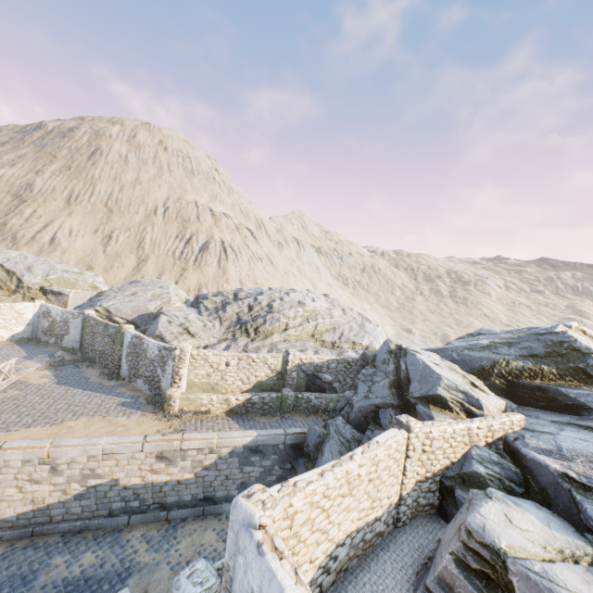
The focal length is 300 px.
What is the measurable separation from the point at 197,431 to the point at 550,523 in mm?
12295

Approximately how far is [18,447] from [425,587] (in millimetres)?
13582

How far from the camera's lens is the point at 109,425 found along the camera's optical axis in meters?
12.9

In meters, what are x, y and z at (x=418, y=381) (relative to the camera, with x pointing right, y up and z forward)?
(5.34, -3.71, 12.99)

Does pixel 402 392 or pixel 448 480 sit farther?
pixel 402 392

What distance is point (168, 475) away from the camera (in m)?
12.3

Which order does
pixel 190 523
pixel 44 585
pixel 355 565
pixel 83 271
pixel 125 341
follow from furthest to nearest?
1. pixel 83 271
2. pixel 125 341
3. pixel 190 523
4. pixel 44 585
5. pixel 355 565

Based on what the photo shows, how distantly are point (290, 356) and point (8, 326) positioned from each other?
908 inches

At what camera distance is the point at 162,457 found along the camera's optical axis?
40.1 feet

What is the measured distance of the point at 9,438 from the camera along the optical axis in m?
11.1

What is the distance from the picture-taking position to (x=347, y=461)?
7207 millimetres

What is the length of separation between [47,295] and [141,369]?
1596 cm

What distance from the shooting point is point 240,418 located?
15055 mm

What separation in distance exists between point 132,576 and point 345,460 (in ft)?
29.4

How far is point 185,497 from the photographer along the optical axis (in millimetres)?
12641

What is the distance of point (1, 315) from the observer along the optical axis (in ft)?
74.8

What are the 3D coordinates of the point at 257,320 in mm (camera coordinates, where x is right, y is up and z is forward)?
(-3075, -1845, 23156)

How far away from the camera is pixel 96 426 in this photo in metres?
12.7

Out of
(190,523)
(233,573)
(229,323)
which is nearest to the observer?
(233,573)

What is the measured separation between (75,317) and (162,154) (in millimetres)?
68505

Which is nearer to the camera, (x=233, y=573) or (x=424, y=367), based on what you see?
(x=233, y=573)

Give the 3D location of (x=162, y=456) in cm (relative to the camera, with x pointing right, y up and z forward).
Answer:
(-552, -659, 1222)
